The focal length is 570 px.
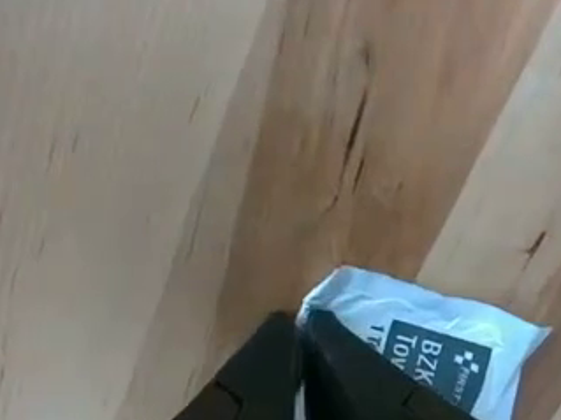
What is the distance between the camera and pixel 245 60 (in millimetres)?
92

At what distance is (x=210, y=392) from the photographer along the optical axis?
70 millimetres

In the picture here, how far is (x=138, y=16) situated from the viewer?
0.088m

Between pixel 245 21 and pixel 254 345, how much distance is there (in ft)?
0.165

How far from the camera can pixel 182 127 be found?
0.312 ft

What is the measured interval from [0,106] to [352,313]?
0.070 meters

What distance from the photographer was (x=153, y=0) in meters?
0.088

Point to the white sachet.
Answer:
[368,304]

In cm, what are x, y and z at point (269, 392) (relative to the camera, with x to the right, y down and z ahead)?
(-0.1, 2.3, 7.1)

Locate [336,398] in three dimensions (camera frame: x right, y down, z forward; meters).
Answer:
(0.008, 0.026, 0.076)

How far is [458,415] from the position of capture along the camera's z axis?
67mm

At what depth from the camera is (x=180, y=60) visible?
0.091 meters

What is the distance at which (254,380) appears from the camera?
0.074 m

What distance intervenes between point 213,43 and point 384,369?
0.056 metres
